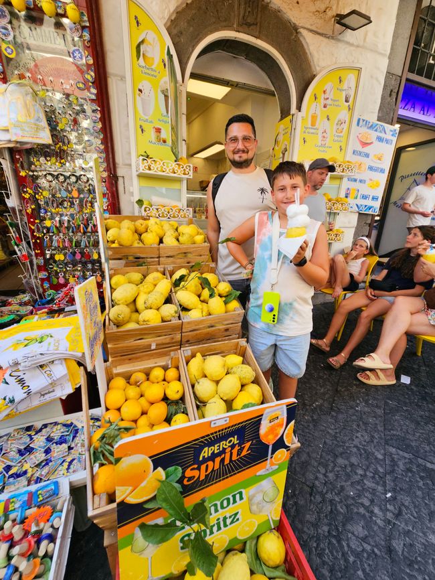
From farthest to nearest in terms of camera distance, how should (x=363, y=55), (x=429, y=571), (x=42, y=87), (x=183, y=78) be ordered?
(x=363, y=55) > (x=183, y=78) > (x=42, y=87) > (x=429, y=571)

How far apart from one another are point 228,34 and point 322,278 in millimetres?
3692

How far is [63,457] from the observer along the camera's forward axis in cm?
133

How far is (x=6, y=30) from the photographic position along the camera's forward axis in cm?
230

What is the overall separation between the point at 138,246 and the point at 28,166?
6.41 feet

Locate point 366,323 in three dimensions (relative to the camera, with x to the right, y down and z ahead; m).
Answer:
(1.82, 0.41, 3.04)

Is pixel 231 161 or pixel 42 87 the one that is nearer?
pixel 231 161

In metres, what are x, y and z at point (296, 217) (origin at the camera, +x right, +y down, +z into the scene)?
(0.37, -0.34, 1.15)

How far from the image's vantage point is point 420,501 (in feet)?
5.26

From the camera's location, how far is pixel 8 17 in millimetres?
2299

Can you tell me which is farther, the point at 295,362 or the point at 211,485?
the point at 295,362

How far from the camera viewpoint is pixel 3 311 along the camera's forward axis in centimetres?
228

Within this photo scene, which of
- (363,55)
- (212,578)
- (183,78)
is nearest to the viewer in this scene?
(212,578)

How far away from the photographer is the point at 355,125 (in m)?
4.18

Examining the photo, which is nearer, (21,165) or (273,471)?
(273,471)

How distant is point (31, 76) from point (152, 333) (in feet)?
9.93

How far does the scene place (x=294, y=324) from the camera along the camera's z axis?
1.53 m

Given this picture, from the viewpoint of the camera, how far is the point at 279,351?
1.68m

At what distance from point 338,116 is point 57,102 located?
4.03 metres

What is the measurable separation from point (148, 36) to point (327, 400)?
13.9ft

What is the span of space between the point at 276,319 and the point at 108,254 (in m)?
1.13

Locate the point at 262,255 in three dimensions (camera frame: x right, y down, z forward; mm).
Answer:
(274, -212, 1533)

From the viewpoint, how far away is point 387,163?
4570 mm
